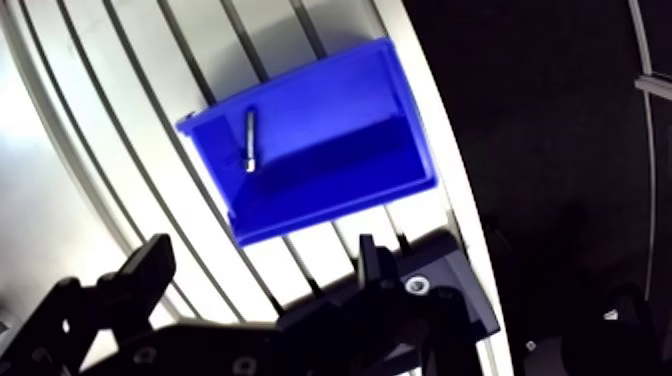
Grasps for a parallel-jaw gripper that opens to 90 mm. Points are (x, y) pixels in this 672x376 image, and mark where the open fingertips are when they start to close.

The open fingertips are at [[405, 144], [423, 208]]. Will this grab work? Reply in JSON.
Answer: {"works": false, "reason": "off_balance"}

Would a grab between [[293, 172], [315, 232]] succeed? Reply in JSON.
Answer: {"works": true}

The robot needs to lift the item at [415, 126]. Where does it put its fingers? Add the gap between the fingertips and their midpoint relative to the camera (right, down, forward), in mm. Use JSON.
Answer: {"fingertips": [[321, 162], [349, 223]], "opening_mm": 54, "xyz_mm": [3, -3, 290]}

